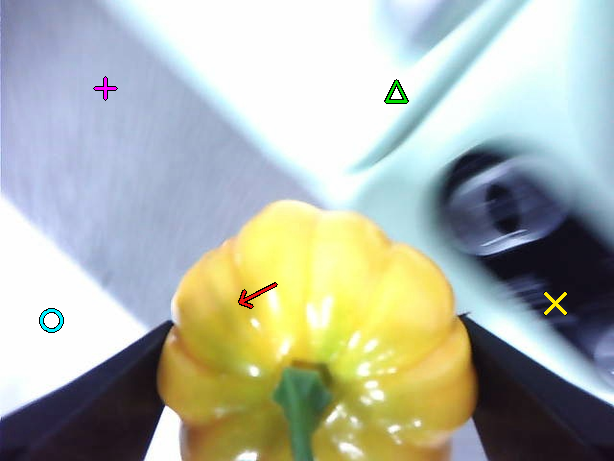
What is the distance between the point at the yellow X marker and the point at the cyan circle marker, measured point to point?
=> 30.0 cm
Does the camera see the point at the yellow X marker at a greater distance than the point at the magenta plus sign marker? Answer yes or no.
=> No
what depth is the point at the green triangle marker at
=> 20.0 cm
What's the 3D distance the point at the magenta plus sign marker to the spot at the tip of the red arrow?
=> 22.9 cm
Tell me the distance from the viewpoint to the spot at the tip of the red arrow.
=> 9.8 cm
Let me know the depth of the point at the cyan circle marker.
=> 29.1 cm
